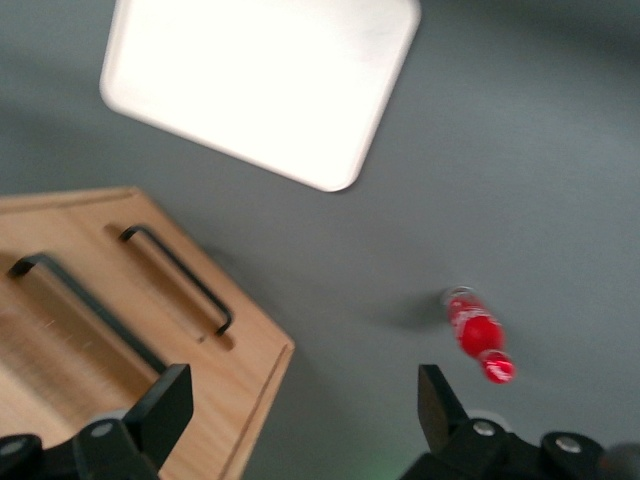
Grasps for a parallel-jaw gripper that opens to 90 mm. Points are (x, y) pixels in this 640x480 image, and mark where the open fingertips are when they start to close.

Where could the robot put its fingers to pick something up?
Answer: [[466, 358], [514, 353]]

